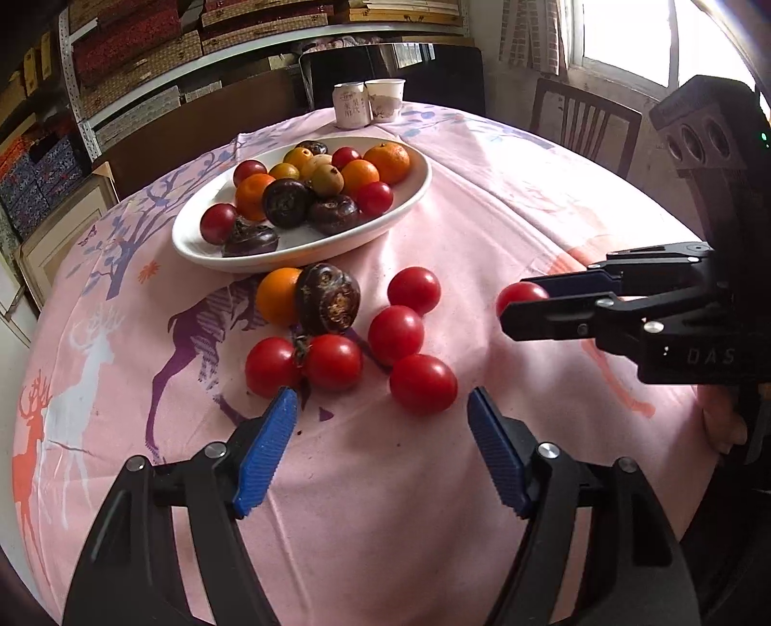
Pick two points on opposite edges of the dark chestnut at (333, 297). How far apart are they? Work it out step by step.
Real size ≈ 3.8 cm
Edge pixels: (294, 301), (360, 295)
Size in pixels = √((360 − 294)² + (301 − 295)²) = 66 px
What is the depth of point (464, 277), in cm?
19.7
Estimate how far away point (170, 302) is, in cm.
20.9
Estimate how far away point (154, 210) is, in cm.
35.1
